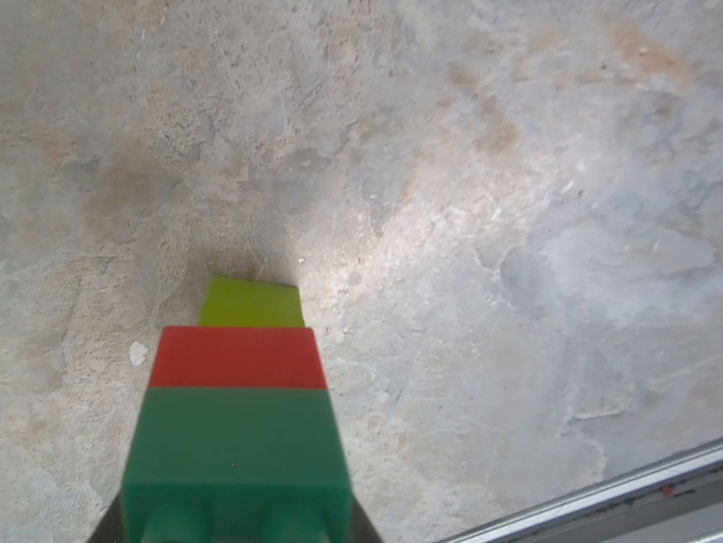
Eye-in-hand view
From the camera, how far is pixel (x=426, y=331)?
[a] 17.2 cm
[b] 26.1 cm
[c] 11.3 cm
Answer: a
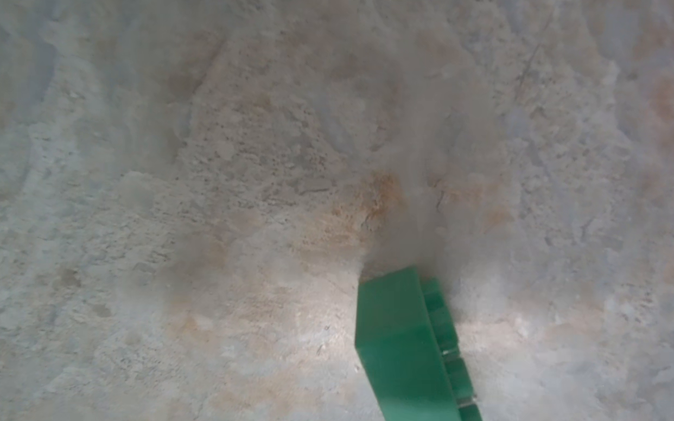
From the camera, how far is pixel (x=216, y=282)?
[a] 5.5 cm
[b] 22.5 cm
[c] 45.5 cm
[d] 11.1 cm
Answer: d
